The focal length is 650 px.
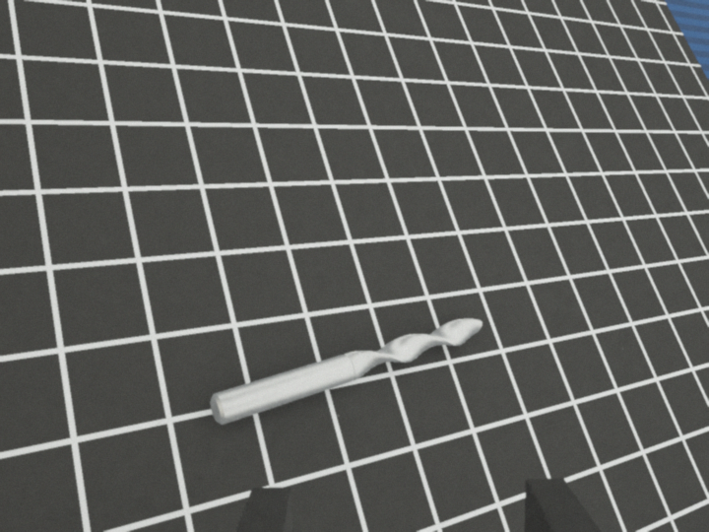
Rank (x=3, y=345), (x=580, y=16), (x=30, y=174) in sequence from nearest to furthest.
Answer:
(x=3, y=345)
(x=30, y=174)
(x=580, y=16)

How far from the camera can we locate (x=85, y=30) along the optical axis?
0.853ft

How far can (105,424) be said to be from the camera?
0.203 meters

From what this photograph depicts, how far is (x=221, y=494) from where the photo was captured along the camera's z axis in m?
0.209

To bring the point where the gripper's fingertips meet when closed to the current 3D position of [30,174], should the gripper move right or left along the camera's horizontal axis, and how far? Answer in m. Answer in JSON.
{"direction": "left", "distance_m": 0.124}

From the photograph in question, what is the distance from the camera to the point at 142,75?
263mm

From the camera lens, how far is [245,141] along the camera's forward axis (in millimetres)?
271

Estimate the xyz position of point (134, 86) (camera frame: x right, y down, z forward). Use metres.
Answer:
(-0.087, -0.071, 0.259)

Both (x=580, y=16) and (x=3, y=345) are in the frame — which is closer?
(x=3, y=345)

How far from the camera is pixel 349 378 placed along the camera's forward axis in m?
0.236

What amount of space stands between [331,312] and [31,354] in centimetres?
10.5

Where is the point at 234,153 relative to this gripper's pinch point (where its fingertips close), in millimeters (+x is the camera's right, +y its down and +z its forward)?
(-61, -102, 117)

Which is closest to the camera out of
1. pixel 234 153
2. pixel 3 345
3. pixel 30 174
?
pixel 3 345

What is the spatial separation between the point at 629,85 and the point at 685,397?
0.206 metres

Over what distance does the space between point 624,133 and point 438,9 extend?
0.442 feet

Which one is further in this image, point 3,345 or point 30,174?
point 30,174

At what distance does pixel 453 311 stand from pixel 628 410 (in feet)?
0.320

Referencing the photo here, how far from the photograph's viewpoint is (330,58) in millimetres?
312

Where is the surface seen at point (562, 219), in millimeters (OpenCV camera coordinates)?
(107, -24, 336)

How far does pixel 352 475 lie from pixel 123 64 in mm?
182

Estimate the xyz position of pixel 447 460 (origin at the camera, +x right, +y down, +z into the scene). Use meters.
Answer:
(0.035, 0.074, 0.249)

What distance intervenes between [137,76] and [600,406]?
0.243 metres

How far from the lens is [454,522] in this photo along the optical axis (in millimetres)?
239

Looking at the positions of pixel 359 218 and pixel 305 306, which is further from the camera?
pixel 359 218

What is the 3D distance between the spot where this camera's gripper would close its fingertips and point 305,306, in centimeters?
11.4

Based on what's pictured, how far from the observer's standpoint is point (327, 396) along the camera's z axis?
0.239m

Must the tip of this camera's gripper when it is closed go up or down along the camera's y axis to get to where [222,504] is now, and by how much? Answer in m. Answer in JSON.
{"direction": "down", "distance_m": 0.019}
